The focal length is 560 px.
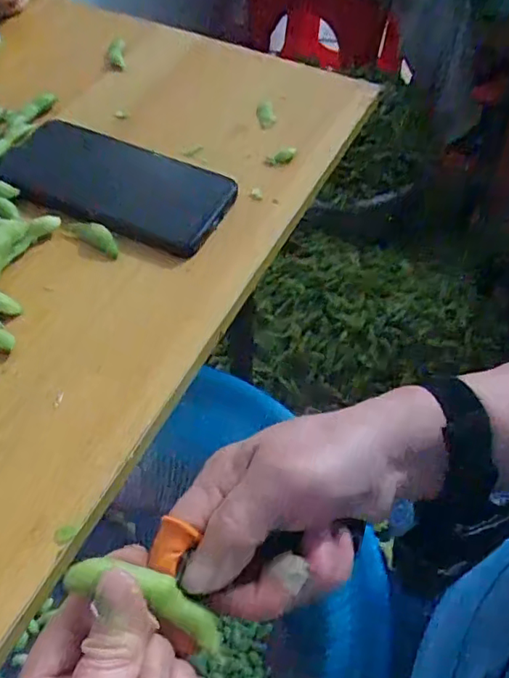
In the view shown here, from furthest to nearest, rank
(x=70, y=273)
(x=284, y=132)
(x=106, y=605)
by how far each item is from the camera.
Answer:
(x=284, y=132), (x=70, y=273), (x=106, y=605)

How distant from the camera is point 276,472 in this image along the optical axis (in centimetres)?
22.0

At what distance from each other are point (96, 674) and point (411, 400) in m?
0.181

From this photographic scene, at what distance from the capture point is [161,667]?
0.199 meters

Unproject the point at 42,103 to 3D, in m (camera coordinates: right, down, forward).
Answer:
(-0.168, -0.185, 0.467)

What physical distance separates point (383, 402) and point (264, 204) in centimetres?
21.3

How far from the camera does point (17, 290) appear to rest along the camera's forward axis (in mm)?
351

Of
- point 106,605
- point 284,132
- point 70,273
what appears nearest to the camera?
point 106,605

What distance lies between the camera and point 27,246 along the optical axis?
1.231ft

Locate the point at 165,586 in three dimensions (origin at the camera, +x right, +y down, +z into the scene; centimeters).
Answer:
(-3.5, 9.9, 21.1)

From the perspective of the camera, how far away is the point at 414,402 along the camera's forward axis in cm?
26.9

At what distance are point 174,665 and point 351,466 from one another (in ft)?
0.354

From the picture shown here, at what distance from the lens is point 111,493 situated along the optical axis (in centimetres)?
27.7

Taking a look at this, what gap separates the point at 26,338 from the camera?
1.101ft

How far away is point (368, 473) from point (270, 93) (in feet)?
1.125

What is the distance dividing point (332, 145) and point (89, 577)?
15.45 inches

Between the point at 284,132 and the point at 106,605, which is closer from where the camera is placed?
the point at 106,605

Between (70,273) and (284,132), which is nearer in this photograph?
(70,273)

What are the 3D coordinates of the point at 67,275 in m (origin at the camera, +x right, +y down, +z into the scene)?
(-0.120, -0.039, 0.363)

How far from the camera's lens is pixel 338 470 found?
230mm

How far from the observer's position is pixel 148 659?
0.197 metres
